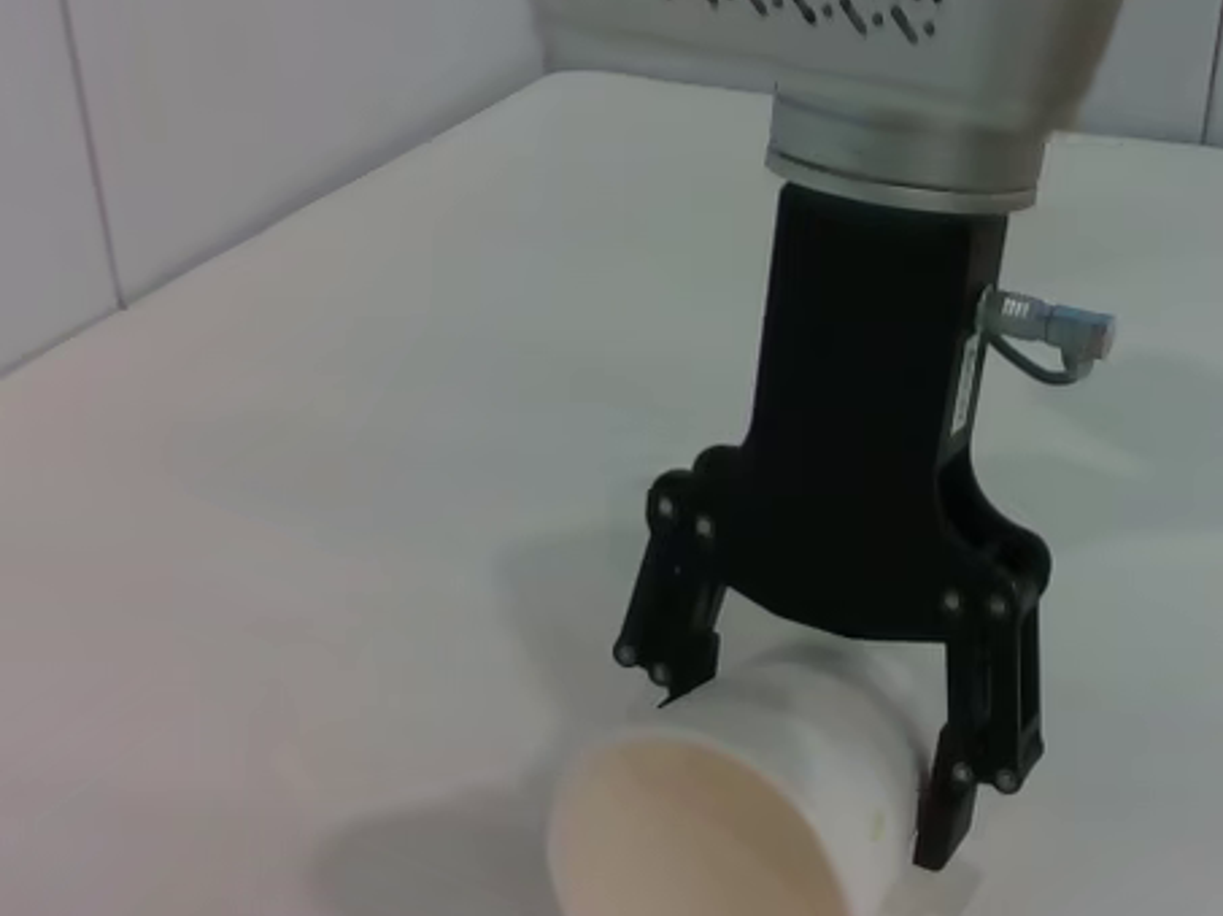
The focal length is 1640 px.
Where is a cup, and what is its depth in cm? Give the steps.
Pixel: (716, 882)
Opposite edges: (578, 757), (884, 894)
Span in the image = √((884 - 578)² + (894 - 757)²) = 335 px
Actual span ≈ 6.5 cm
Distance from the camera = focal length × actual span / span in the image = 1640 × 6.5 / 335 = 31.8 cm
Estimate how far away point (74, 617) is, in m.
0.467
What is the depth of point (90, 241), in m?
0.620
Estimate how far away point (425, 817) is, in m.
0.402
